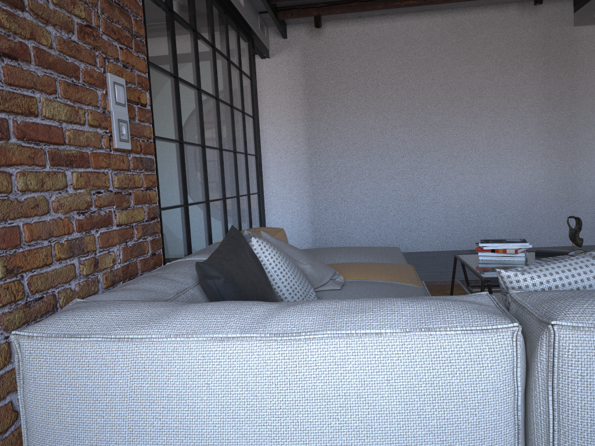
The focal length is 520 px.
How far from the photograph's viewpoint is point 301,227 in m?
6.22

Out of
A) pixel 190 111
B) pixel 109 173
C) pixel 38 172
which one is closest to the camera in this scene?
pixel 38 172

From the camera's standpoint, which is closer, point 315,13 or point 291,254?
point 291,254

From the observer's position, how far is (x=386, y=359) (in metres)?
0.97

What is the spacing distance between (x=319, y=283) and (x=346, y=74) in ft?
13.8

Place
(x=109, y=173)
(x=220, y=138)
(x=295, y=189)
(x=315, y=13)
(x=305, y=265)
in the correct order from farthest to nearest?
(x=295, y=189) → (x=315, y=13) → (x=220, y=138) → (x=305, y=265) → (x=109, y=173)

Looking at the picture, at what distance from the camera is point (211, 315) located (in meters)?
1.09

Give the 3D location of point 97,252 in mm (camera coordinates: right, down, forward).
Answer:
(-645, 86, 1665)

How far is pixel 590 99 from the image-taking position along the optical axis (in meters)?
5.67

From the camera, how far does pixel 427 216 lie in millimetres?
6022

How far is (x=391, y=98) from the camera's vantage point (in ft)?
19.5

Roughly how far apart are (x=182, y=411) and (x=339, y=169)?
5.24 m

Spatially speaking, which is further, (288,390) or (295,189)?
(295,189)

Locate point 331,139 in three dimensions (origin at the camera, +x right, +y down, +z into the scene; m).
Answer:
(0.40, -1.03, 6.07)

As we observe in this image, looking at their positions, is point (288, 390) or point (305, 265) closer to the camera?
point (288, 390)

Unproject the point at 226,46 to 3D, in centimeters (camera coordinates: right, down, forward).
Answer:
(-58, -147, 421)

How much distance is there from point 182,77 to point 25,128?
1913 millimetres

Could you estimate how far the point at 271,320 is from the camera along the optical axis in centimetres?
106

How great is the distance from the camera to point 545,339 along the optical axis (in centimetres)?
94

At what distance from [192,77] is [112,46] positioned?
1.52m

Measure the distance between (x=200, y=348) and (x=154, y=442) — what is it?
0.20 meters

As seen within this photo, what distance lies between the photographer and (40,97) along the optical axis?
1.41m

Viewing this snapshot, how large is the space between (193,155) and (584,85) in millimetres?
4638
